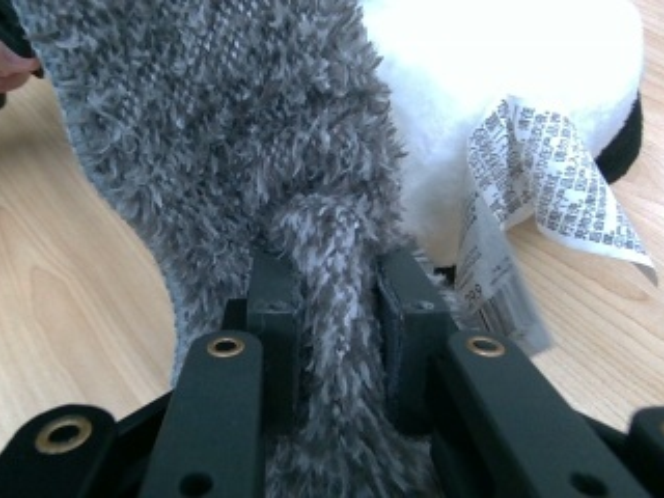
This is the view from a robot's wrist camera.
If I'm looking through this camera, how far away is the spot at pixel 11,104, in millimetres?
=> Seen from the camera, the spot at pixel 11,104 lies at a depth of 315 mm.
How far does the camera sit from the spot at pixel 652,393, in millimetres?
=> The range from the camera to the spot at pixel 652,393 is 205 mm.
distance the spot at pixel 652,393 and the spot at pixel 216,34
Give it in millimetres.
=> The vector from the spot at pixel 652,393 to the spot at pixel 216,34 has a length of 224 mm.
